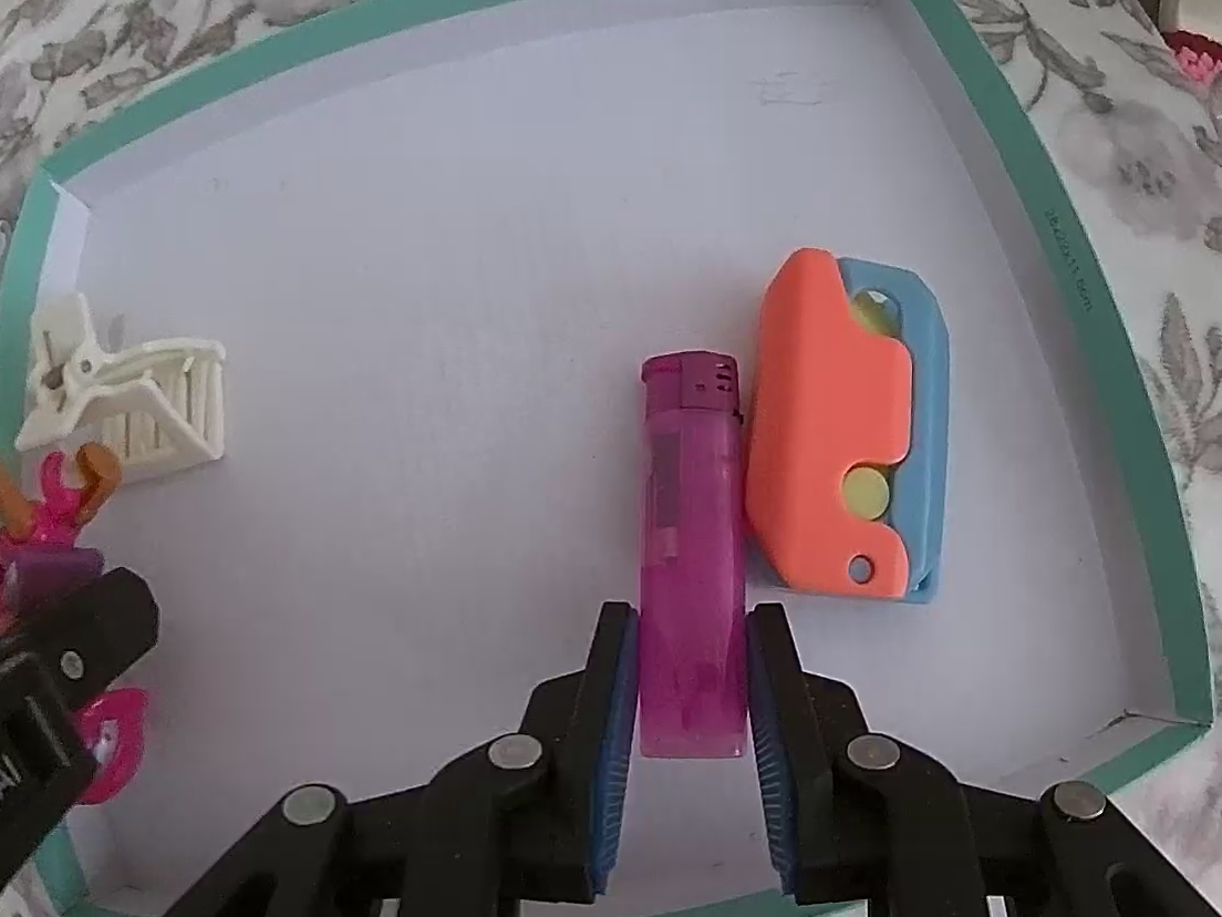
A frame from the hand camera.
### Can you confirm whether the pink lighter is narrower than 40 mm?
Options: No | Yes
Yes

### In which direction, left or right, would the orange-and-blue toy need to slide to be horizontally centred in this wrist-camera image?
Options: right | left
left

